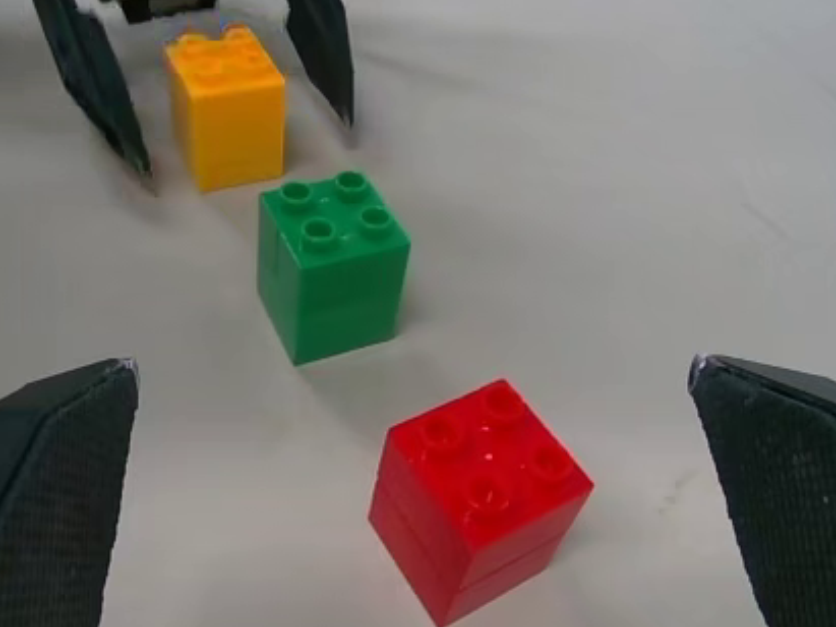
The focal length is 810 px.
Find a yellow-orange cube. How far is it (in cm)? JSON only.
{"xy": [230, 88], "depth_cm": 23.5}
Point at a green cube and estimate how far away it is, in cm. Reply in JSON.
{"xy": [334, 249], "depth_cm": 19.3}
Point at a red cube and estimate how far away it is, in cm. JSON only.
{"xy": [479, 495], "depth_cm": 14.8}
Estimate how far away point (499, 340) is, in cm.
22.7
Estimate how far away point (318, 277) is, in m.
0.192
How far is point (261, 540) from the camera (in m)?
0.178
